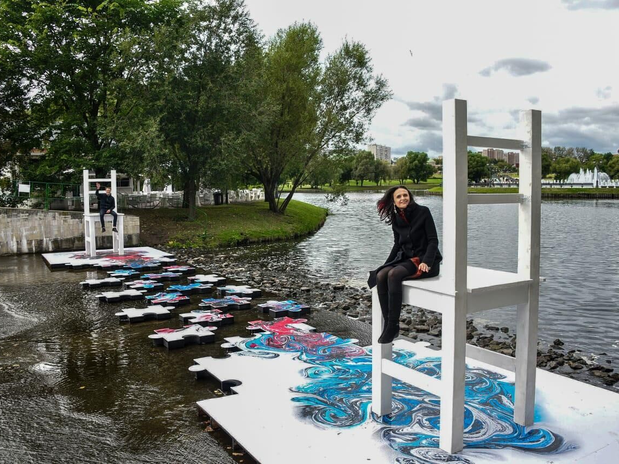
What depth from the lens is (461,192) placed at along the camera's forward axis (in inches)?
182

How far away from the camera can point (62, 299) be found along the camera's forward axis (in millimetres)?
12102

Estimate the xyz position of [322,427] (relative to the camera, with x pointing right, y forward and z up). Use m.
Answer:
(0.13, 5.24, -1.97)

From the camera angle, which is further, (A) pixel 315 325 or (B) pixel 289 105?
(B) pixel 289 105

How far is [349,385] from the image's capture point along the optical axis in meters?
6.40

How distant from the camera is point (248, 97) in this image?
2989cm

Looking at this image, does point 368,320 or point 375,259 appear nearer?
point 368,320

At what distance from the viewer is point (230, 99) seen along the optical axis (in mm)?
28194

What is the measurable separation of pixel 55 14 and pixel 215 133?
9.75m

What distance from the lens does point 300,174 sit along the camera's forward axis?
38.6m

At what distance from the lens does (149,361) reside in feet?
25.2

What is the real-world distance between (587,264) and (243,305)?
16.0 m

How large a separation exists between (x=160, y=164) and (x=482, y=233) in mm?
20266

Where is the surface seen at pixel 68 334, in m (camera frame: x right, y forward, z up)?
(-4.18, 9.17, -1.78)

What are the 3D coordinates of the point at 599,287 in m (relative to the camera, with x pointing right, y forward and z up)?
(9.15, 16.17, -1.76)

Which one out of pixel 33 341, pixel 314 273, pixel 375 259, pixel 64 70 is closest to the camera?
pixel 33 341

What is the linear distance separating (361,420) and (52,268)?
14.1 metres

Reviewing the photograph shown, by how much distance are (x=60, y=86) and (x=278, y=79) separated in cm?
1359

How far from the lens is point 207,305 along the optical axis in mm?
10861

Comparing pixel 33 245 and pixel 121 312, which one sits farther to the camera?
pixel 33 245

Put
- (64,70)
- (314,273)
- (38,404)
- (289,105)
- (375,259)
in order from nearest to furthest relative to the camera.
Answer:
(38,404), (314,273), (375,259), (64,70), (289,105)

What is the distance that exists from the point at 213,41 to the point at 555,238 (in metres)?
22.9

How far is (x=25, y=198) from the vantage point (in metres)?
23.8
